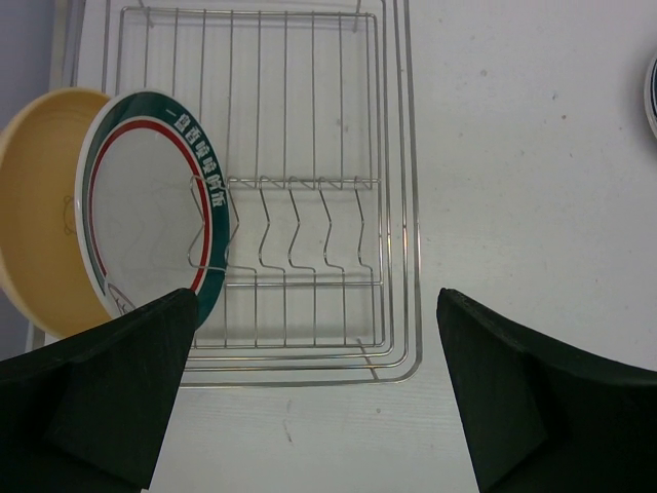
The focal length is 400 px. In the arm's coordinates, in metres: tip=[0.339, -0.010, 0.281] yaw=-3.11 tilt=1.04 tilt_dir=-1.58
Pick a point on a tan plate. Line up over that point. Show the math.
Tan plate: pixel (37, 205)
Going straight down, the gripper lands at: (310, 307)
Error right in the image: about -0.188 m
Error up in the image: about 0.066 m
Image right, in the arm's axes = (cos(yaw), sin(yaw)) = (cos(-3.11), sin(-3.11)) = (-1.000, -0.032)
Image up, in the arm's axes = (-sin(yaw), cos(yaw)) = (0.032, -1.000)
Move = error right * image right + error up * image up = -0.188 * (-1.000, -0.032) + 0.066 * (0.032, -1.000) = (0.190, -0.060) m
Goal = tip + move = (0.339, -0.010) + (0.190, -0.060) = (0.529, -0.070) m
Distance to move = sqrt(0.190^2 + (-0.060)^2) = 0.199 m
Lined up before moving (within 0.02 m)? 0.199 >= 0.02, so no
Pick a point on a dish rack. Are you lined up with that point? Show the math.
Dish rack: pixel (395, 154)
Going straight down, the gripper lands at: (310, 307)
Error right in the image: about 0.095 m
Error up in the image: about 0.168 m
Image right, in the arm's axes = (cos(yaw), sin(yaw)) = (cos(-3.11), sin(-3.11)) = (-1.000, -0.032)
Image up, in the arm's axes = (-sin(yaw), cos(yaw)) = (0.032, -1.000)
Move = error right * image right + error up * image up = 0.095 * (-1.000, -0.032) + 0.168 * (0.032, -1.000) = (-0.090, -0.171) m
Goal = tip + move = (0.339, -0.010) + (-0.090, -0.171) = (0.249, -0.181) m
Distance to move = sqrt((-0.090)^2 + (-0.171)^2) = 0.193 m
Lined up (within 0.02 m)? 0.193 >= 0.02, so no
